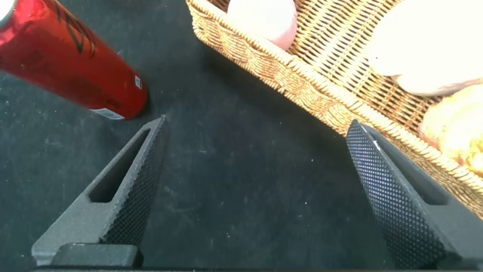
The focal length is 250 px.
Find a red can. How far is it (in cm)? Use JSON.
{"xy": [54, 54], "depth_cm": 14.4}
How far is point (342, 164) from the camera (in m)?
0.227
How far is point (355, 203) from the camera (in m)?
0.219
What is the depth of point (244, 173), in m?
0.234
